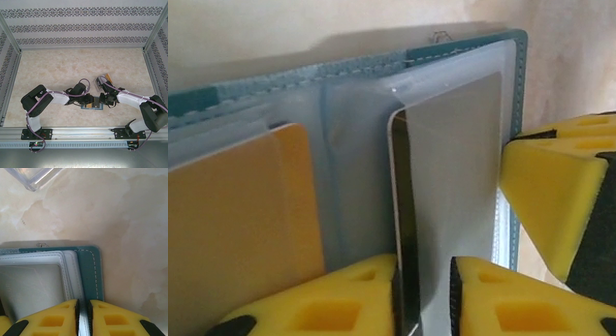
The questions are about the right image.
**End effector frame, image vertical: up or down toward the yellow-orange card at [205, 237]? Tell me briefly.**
Up, in the image.

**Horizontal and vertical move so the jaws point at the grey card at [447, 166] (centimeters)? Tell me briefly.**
0.5 centimetres right and 2.0 centimetres up in the tool frame.

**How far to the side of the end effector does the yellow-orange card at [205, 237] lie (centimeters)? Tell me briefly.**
Best guess: 3.3 centimetres left.

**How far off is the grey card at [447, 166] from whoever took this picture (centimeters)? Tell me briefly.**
9.8 centimetres, roughly.

